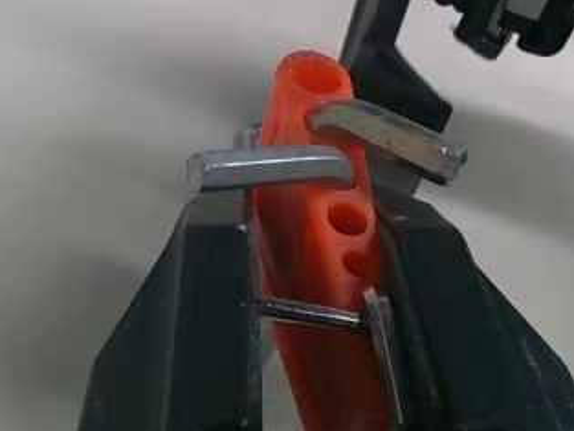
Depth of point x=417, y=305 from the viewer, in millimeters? Maybe 71 mm.
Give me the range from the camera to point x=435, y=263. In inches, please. Point x=435, y=263 sits about 3.0 in away.
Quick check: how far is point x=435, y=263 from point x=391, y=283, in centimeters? About 0.5 cm apart.
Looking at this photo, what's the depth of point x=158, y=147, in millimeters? It's roughly 275 mm from the lens.
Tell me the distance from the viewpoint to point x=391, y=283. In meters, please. Roughly 0.076 m from the viewpoint.
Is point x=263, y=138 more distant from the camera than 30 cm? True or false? False
